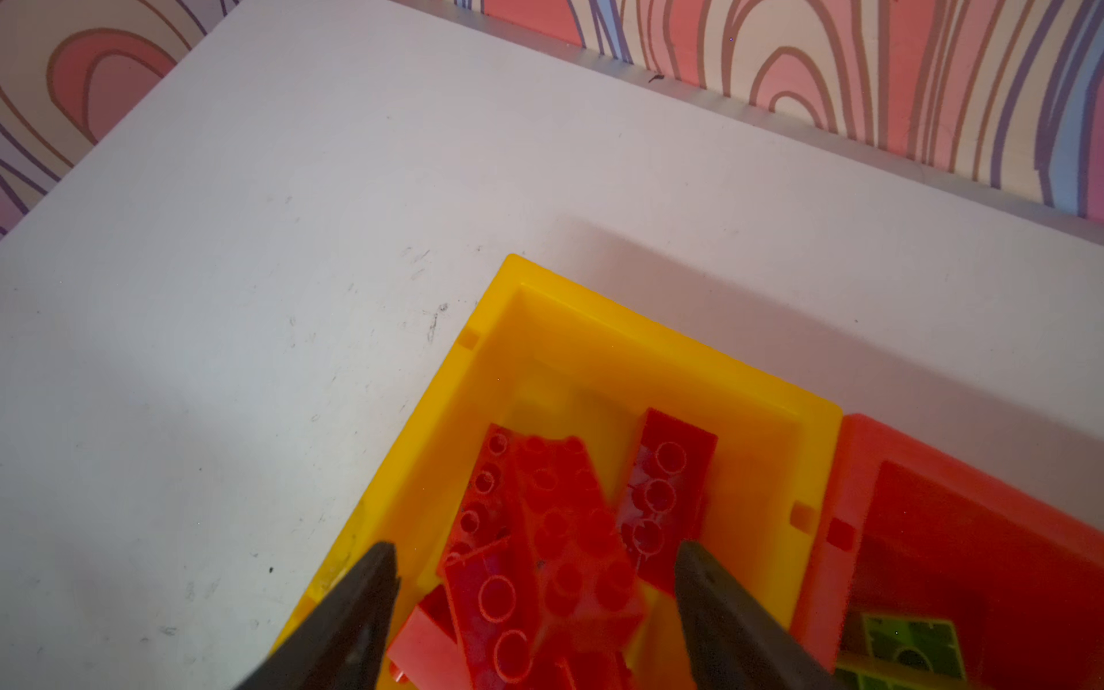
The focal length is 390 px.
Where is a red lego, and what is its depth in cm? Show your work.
Pixel: (661, 499)
Edges: (624, 491), (699, 512)
Apparent size = sqrt((699 - 624)^2 + (512 - 491)^2) = 78 px
Physical size: about 3.1 cm
Distance = focal length * physical size / apparent size = 390 * 3.1 / 78 = 15.5 cm
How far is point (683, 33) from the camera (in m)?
0.268
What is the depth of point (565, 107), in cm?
27.2
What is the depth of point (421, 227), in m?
0.249
